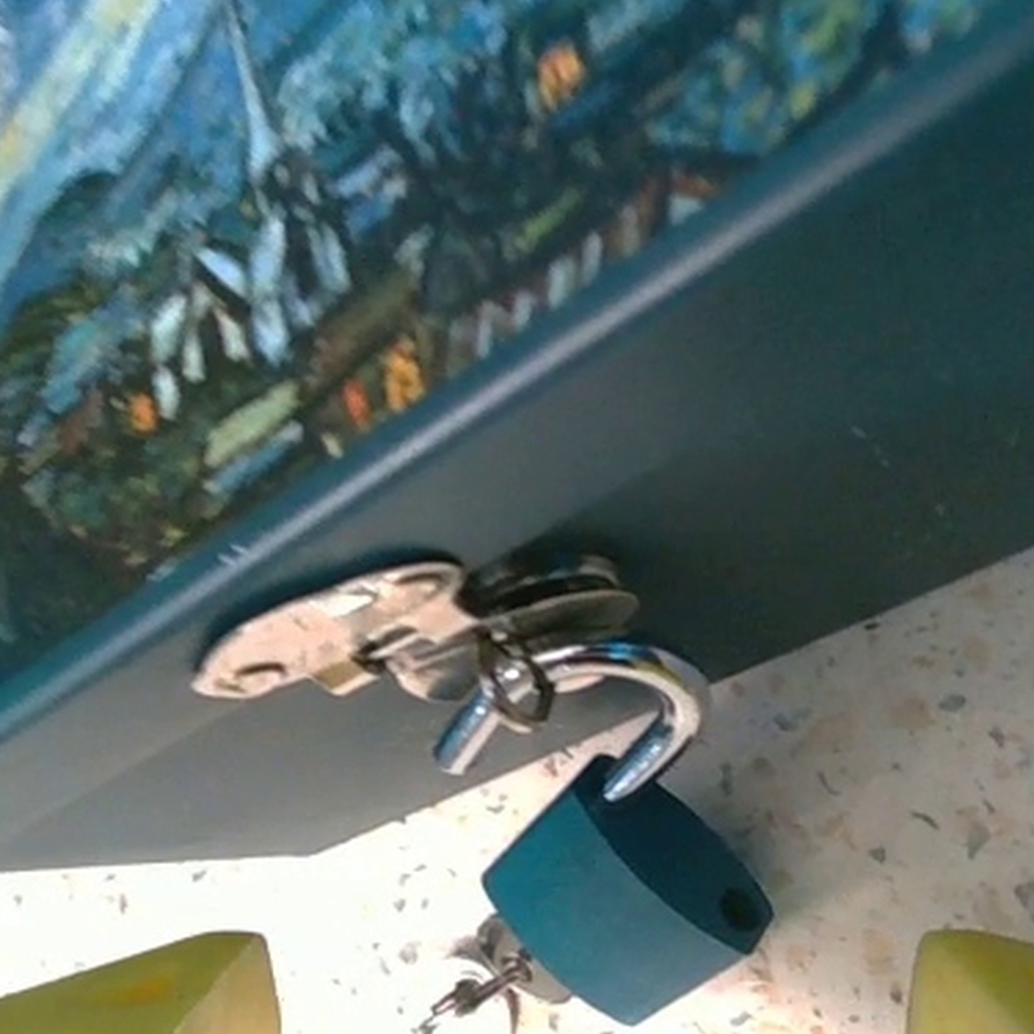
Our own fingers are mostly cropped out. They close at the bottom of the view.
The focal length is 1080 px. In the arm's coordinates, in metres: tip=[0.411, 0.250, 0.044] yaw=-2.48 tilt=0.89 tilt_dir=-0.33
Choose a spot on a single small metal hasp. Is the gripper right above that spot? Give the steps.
Single small metal hasp: at (329, 641)
Going straight down, the gripper lands at: (668, 972)
Offset right in the image ≈ 0.001 m
Offset up in the image ≈ 0.024 m
Image right, in the arm's axes = (cos(yaw), sin(yaw)) = (cos(-2.48), sin(-2.48)) = (-0.789, -0.614)
Image up, in the arm's axes = (-sin(yaw), cos(yaw)) = (0.614, -0.789)
Move = offset right × image right + offset up × image up = 0.001 × (-0.789, -0.614) + 0.024 × (0.614, -0.789) = (0.014, -0.020) m
Goal = tip + move = (0.411, 0.250) + (0.014, -0.020) = (0.425, 0.230) m
Distance to move = √(0.014² + (-0.020)²) = 0.024 m
Lined up (within 0.02 m)? 0.024 ≥ 0.02, so no
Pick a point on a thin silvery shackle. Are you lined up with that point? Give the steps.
Thin silvery shackle: at (685, 698)
Going straight down, the gripper lands at: (668, 972)
Offset right in the image ≈ 0.011 m
Offset up in the image ≈ 0.023 m
Image right, in the arm's axes = (cos(yaw), sin(yaw)) = (cos(-2.48), sin(-2.48)) = (-0.789, -0.614)
Image up, in the arm's axes = (-sin(yaw), cos(yaw)) = (0.614, -0.789)
Move = offset right × image right + offset up × image up = 0.011 × (-0.789, -0.614) + 0.023 × (0.614, -0.789) = (0.005, -0.025) m
Goal = tip + move = (0.411, 0.250) + (0.005, -0.025) = (0.416, 0.225) m
Distance to move = √(0.005² + (-0.025)²) = 0.025 m
Lined up (within 0.02 m)? 0.025 ≥ 0.02, so no
